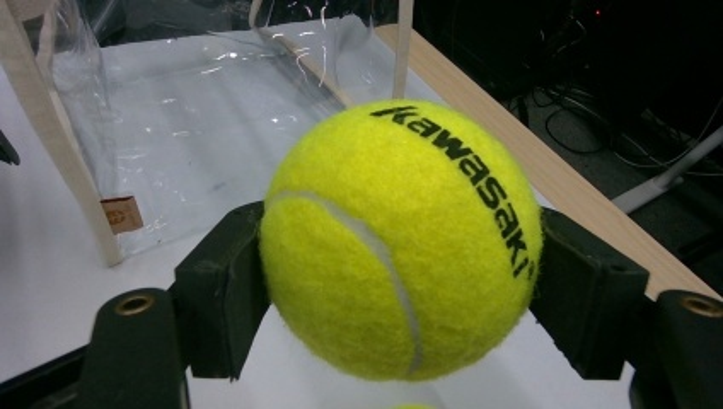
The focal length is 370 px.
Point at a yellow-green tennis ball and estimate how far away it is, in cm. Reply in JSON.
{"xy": [403, 232], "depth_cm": 6.5}
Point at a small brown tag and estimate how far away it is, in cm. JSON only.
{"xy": [121, 207], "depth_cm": 22.5}
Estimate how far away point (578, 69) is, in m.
1.750
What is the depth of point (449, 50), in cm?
156.4
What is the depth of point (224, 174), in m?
0.316
